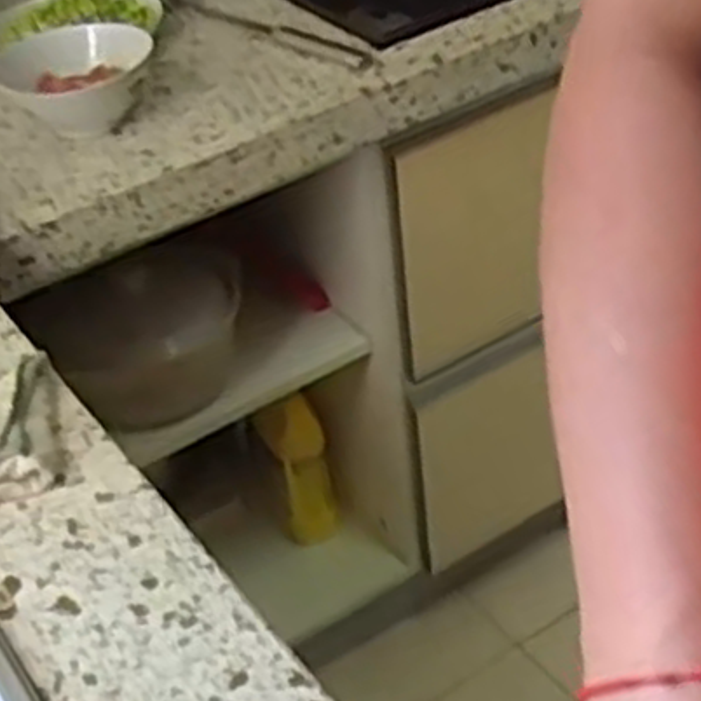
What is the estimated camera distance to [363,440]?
4.700ft

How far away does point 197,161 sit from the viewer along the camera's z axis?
953 mm

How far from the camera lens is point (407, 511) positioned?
1478 millimetres

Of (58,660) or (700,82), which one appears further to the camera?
(58,660)

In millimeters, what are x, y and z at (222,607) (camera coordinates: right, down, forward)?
(-63, 127, 592)

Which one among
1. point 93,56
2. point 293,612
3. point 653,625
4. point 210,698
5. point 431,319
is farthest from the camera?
point 293,612

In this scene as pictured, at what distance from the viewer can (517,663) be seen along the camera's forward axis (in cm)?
148.8

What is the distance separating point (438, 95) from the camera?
107.0cm

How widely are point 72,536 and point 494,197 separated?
0.685m

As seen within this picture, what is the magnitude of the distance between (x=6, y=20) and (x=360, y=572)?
75.4 centimetres

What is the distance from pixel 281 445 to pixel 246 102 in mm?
471

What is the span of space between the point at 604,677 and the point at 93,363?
0.871 m

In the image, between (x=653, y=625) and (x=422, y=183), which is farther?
(x=422, y=183)

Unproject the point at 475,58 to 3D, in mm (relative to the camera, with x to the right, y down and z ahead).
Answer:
(110, -258, 1074)

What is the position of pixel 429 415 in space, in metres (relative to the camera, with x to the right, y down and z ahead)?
(0.087, 0.072, 1.323)

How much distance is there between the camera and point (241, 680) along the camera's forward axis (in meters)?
0.556

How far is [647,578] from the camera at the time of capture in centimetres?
30.6

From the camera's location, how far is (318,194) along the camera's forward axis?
1187 millimetres

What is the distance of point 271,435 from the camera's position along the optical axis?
1.326 meters

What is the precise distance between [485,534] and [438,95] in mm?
624

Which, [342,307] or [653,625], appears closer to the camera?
[653,625]

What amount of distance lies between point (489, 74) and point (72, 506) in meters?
0.608

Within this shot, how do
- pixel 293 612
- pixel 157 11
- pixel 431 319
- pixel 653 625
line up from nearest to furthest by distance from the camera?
pixel 653 625 → pixel 157 11 → pixel 431 319 → pixel 293 612
